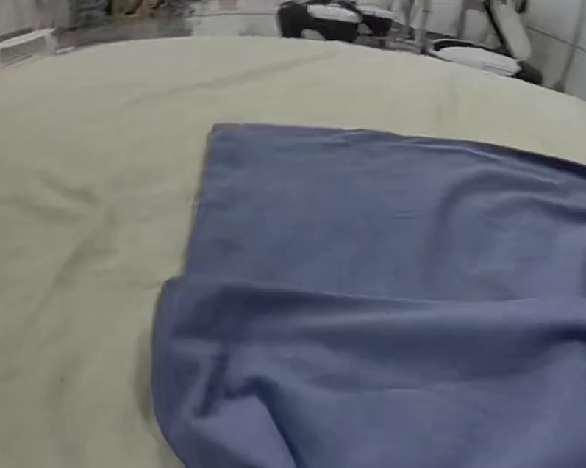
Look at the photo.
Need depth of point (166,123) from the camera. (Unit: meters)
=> approx. 0.356 m
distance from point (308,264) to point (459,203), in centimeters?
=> approx. 12.8 cm
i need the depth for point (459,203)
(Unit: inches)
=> approx. 10.9 in
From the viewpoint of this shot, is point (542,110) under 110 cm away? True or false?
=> true
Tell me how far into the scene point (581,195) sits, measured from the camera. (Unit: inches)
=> approx. 12.9 in
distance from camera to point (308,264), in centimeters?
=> approx. 21.8 cm
